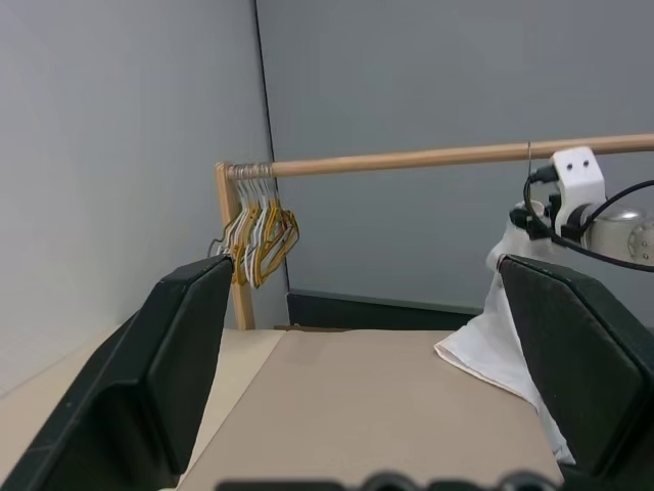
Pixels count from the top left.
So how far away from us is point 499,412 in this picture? 48.3 centimeters
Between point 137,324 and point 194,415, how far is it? 2.3 centimeters
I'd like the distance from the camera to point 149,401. 6.1 centimeters
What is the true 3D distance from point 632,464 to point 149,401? 7.6 centimeters
